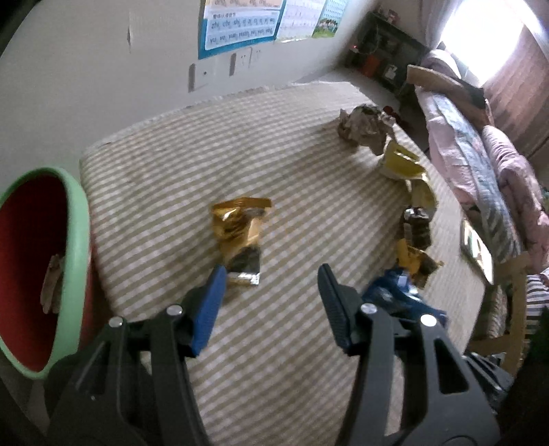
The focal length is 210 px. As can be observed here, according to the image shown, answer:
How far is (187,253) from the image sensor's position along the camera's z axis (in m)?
0.165

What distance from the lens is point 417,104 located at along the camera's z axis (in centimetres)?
149.9

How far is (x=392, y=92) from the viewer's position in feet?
5.814

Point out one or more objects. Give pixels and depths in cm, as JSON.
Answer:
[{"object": "blue wrapper", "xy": [394, 292], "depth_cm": 13.9}, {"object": "striped cloth", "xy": [281, 164], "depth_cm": 23.3}, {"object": "gold snack wrapper", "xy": [240, 233], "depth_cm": 14.1}, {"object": "dark wrapper", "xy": [416, 226], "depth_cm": 20.8}]

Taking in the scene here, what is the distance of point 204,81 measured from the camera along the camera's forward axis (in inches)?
20.48

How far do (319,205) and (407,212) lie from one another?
0.349ft

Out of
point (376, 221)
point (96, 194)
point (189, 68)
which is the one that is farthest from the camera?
point (189, 68)

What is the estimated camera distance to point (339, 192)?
0.772 feet

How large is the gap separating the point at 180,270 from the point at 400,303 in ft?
0.580

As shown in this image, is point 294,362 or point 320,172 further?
point 320,172

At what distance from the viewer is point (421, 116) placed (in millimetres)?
1436

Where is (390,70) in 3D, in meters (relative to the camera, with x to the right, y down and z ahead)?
(1.263, -1.572, 1.611)

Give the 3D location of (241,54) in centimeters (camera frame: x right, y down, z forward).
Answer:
(-10.7, -54.7, 55.3)

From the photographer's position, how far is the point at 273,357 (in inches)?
5.63

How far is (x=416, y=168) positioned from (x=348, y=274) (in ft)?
0.605

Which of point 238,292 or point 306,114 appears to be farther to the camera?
point 306,114

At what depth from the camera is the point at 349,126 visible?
0.261 meters

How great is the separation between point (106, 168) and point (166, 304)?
164 mm
